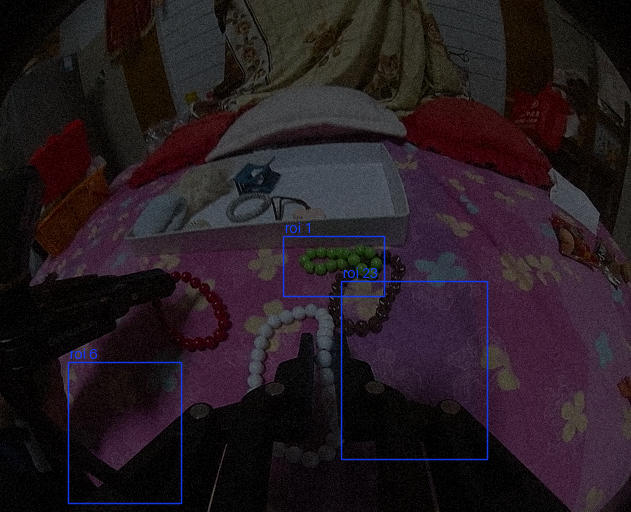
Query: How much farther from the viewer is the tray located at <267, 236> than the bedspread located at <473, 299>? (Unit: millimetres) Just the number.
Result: 69
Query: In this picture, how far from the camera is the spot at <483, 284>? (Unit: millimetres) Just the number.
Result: 167
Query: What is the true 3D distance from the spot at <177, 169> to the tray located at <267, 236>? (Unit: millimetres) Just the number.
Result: 488
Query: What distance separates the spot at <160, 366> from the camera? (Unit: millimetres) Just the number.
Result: 153
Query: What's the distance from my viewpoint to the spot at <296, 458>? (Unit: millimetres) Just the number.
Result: 106
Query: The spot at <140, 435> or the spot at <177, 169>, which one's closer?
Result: spot at <140, 435>
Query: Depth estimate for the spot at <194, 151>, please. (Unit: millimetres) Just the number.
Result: 493
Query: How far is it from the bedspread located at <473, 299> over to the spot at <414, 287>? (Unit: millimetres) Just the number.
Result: 47
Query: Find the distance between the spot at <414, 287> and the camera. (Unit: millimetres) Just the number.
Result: 175
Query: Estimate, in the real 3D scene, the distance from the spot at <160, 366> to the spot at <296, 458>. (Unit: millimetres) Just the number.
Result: 125
